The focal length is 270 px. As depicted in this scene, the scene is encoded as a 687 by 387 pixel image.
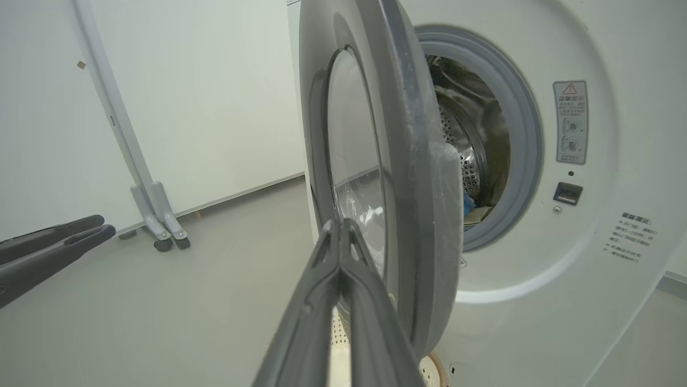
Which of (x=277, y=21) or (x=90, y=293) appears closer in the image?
(x=90, y=293)

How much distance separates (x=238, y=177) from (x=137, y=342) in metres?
0.779

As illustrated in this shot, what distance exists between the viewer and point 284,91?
125.0 cm

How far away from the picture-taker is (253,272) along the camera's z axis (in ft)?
2.925

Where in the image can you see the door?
[414,160]

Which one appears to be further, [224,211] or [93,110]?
[224,211]

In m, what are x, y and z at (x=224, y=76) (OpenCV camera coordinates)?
(-0.485, -0.480, 1.088)

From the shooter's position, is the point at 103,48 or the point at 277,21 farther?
the point at 277,21

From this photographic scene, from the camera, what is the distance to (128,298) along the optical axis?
796 millimetres

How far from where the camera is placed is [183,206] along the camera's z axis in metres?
1.202

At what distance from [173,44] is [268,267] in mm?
876

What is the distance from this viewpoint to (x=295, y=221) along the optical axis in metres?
1.183

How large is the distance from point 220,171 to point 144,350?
2.527 feet

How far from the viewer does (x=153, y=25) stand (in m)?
0.892

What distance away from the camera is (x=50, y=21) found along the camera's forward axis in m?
0.767

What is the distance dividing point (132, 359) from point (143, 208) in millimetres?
703

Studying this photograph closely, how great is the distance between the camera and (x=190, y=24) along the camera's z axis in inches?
37.51

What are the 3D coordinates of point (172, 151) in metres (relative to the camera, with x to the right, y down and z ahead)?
(-0.702, -0.173, 1.091)
